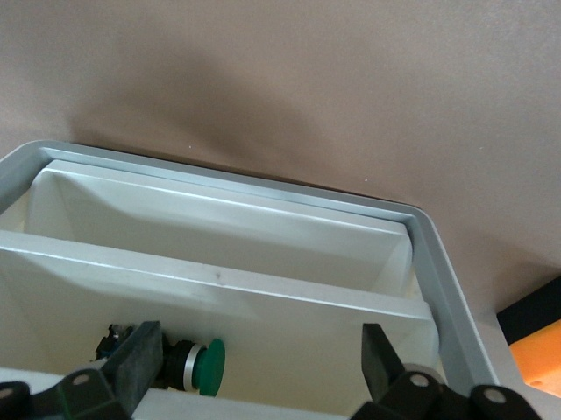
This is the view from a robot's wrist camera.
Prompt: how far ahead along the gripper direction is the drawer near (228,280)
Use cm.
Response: approx. 1.8 centimetres

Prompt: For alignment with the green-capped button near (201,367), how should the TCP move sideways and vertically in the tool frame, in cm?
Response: left 4.0 centimetres / down 3.6 centimetres

